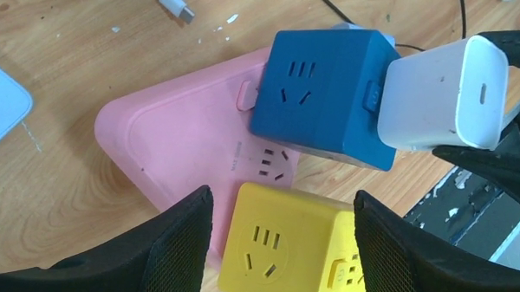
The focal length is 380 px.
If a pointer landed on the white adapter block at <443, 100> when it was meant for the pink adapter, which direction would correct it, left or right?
left
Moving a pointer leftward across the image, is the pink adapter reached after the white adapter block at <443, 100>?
yes
